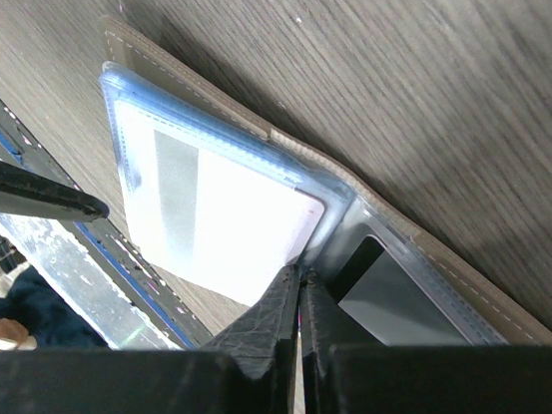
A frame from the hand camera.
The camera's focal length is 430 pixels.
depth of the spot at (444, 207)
93 millimeters
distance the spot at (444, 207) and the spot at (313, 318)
38 millimeters
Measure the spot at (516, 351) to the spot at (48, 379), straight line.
37 millimeters
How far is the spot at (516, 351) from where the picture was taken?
33 millimeters
